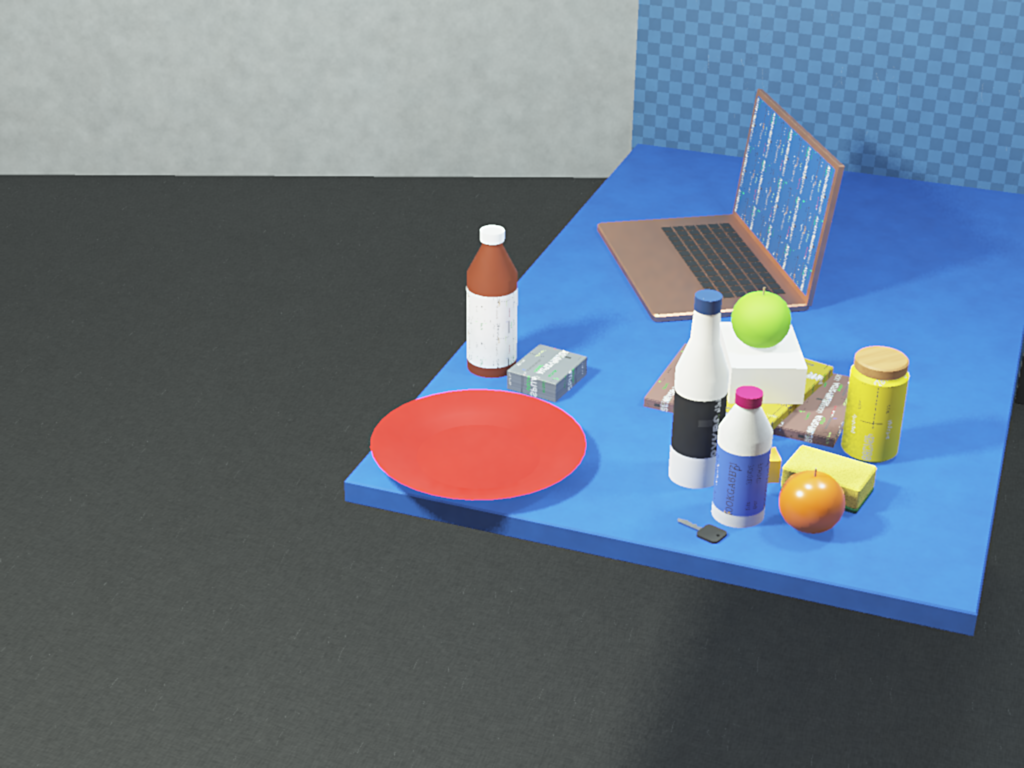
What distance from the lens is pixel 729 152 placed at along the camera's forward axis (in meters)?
2.743

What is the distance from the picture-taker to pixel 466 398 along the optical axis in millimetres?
1920

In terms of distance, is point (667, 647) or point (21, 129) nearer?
point (667, 647)

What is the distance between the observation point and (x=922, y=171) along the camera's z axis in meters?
2.639

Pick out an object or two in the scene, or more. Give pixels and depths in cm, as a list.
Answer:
- key (706,531): 169.5 cm
- bottle (699,397): 172.1 cm

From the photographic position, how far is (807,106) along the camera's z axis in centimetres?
265.7

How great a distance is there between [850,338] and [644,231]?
42.6 centimetres

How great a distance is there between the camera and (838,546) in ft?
5.506

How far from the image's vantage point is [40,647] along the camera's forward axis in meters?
2.704

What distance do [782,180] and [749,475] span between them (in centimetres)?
73.7

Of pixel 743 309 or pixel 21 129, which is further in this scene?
pixel 21 129

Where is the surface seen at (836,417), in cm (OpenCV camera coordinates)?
(39.9, 4.1, 190.1)

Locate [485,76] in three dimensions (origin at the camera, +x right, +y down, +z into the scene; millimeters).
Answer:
(-78, -909, 4576)

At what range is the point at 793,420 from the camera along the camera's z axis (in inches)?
74.53

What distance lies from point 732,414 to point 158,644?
1.419m

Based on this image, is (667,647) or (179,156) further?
(179,156)

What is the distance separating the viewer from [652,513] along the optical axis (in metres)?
1.731

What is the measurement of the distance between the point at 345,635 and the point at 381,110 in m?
2.266
